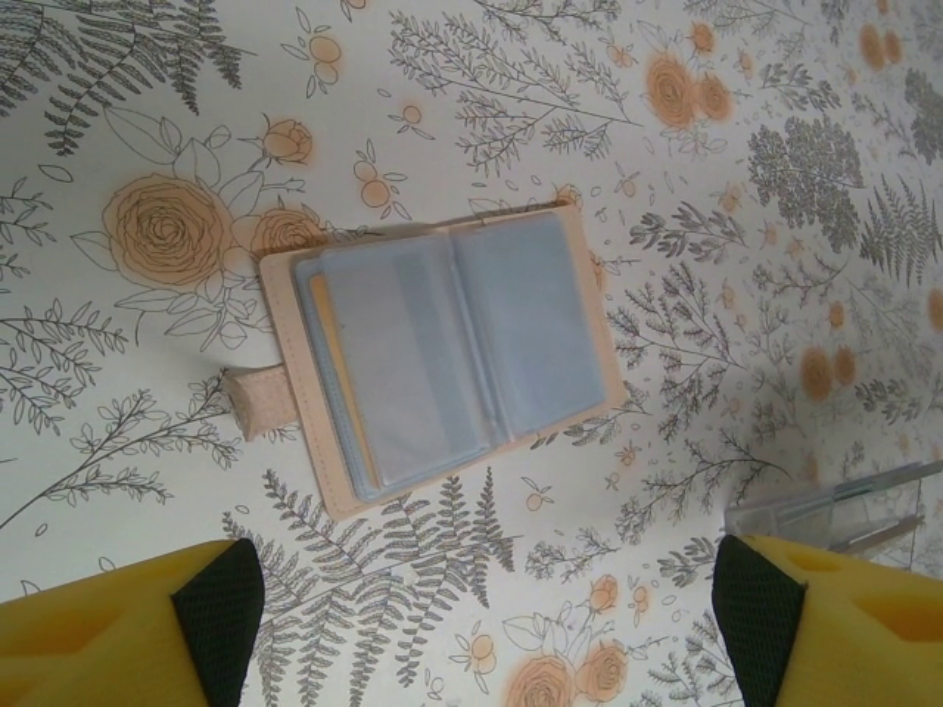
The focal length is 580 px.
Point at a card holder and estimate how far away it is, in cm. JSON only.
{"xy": [509, 315], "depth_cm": 26.0}
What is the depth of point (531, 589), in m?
0.266
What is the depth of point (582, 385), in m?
0.276
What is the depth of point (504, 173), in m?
0.276
